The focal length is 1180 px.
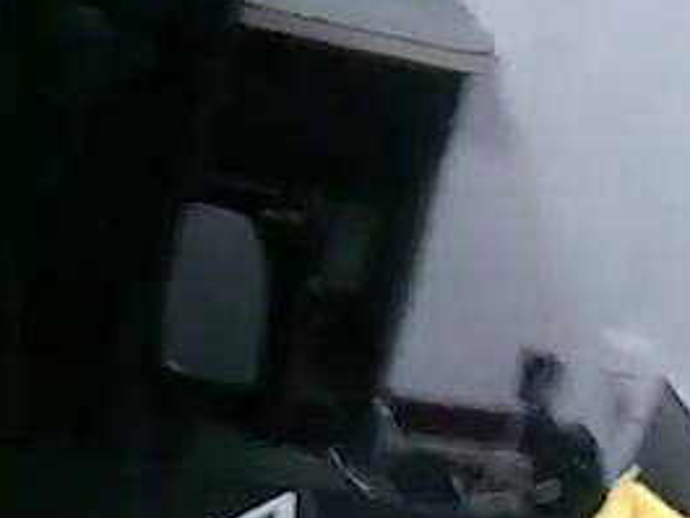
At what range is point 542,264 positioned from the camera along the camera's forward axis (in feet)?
5.43

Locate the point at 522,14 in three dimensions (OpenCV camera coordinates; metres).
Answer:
(0.226, -0.311, 1.516)

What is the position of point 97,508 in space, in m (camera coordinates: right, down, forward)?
(-0.103, 0.105, 0.496)

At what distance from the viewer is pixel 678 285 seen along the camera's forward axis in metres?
1.42

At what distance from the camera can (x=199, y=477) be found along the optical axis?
20.86 inches

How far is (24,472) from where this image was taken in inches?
19.94

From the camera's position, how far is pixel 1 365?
559 millimetres

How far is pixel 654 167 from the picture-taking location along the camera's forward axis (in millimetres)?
1475

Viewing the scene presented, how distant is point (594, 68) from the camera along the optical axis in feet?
5.01

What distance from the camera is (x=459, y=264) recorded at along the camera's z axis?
1663mm

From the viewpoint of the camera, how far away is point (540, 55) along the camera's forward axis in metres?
1.53
